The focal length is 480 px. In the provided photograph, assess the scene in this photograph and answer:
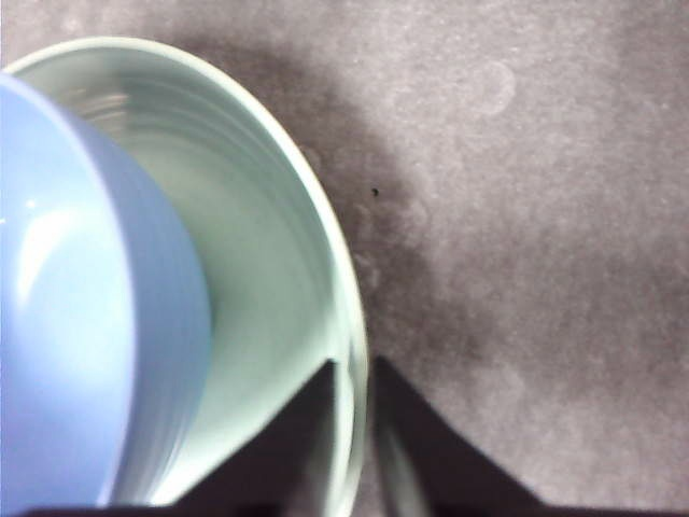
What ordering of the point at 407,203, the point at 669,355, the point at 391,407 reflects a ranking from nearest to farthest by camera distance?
the point at 391,407
the point at 669,355
the point at 407,203

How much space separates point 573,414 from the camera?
122 mm

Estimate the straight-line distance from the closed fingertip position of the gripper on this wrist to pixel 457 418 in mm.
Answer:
31

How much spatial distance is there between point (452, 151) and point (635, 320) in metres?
0.063

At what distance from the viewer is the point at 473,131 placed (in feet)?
0.441

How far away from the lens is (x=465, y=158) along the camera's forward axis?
0.135 m

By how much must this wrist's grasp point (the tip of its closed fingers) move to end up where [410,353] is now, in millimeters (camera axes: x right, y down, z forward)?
(15, -2, 13)

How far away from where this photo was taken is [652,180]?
0.390 feet

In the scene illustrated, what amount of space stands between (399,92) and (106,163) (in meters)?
0.081

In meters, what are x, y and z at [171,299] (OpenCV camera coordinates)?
(-0.044, 0.010, 0.118)

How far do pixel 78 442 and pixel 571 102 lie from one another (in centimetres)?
17.6

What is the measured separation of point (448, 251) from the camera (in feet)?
0.442

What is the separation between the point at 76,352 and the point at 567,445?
0.500 ft

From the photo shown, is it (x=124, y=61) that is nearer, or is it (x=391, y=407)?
(x=391, y=407)

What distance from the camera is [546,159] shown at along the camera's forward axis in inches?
5.02

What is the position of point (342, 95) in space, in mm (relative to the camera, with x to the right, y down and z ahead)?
(-3, -50, 149)

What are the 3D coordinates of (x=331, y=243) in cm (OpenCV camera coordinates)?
(-0.6, -0.4, 13.3)

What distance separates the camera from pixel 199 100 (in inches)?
5.95

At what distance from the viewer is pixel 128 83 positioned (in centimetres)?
15.9

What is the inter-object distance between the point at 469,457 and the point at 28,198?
157 mm

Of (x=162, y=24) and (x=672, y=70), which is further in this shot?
(x=162, y=24)

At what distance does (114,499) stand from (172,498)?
6.7 cm

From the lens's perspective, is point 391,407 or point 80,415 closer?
point 391,407

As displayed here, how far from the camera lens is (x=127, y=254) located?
0.103 metres

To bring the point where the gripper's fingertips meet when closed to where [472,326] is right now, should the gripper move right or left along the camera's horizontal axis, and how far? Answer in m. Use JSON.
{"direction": "right", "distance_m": 0.031}

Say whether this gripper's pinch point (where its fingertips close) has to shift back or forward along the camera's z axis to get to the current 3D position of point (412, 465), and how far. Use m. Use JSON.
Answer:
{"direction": "back", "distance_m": 0.048}

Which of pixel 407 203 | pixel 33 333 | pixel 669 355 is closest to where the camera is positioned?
pixel 669 355
